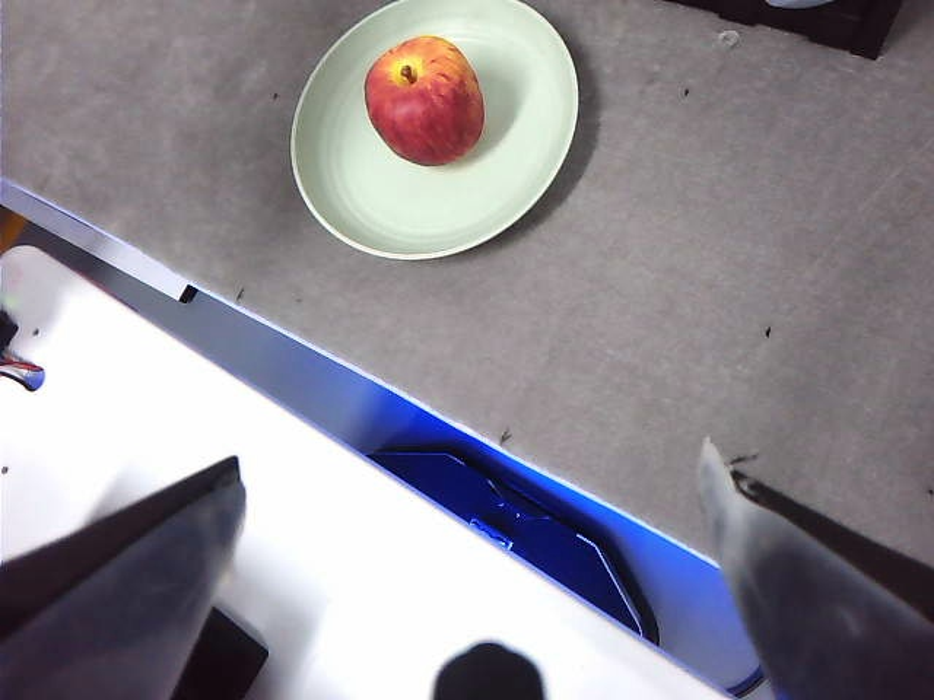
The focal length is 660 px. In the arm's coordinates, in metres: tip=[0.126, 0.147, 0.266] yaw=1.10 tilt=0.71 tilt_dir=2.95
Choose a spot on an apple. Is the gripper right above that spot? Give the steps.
Apple: pixel (423, 95)
Going straight down, the gripper lands at: (578, 527)
Gap right in the image ~ -0.075 m
Gap up in the image ~ 0.241 m
Image right, in the arm's axes = (cos(yaw), sin(yaw)) = (cos(1.10), sin(1.10)) = (0.454, 0.891)
Image up, in the arm's axes = (-sin(yaw), cos(yaw)) = (-0.891, 0.454)
Move = gap right * image right + gap up * image up = -0.075 * (0.454, 0.891) + 0.241 * (-0.891, 0.454) = (-0.249, 0.043) m
Target = tip + move = (0.126, 0.147) + (-0.249, 0.043) = (-0.123, 0.190) m
Length of the move = sqrt((-0.249)**2 + 0.043**2) = 0.253 m
Lined up (within 0.02 m)? 0.253 >= 0.02, so no
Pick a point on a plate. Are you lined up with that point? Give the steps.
Plate: pixel (394, 207)
Going straight down, the gripper lands at: (578, 527)
Gap right in the image ~ -0.116 m
Gap up in the image ~ 0.212 m
Image right, in the arm's axes = (cos(yaw), sin(yaw)) = (cos(1.10), sin(1.10)) = (0.454, 0.891)
Image up, in the arm's axes = (-sin(yaw), cos(yaw)) = (-0.891, 0.454)
Move = gap right * image right + gap up * image up = -0.116 * (0.454, 0.891) + 0.212 * (-0.891, 0.454) = (-0.242, -0.007) m
Target = tip + move = (0.126, 0.147) + (-0.242, -0.007) = (-0.116, 0.140) m
Length of the move = sqrt((-0.242)**2 + (-0.007)**2) = 0.242 m
Lined up (within 0.02 m)? 0.242 >= 0.02, so no
